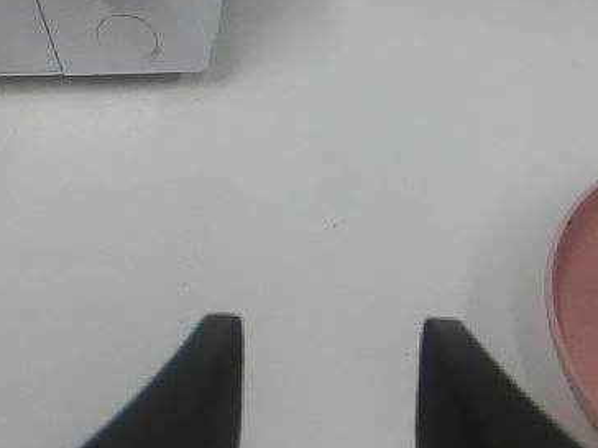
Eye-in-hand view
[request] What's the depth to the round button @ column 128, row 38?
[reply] approx. 442 millimetres
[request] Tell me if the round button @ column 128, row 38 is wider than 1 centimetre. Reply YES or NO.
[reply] YES
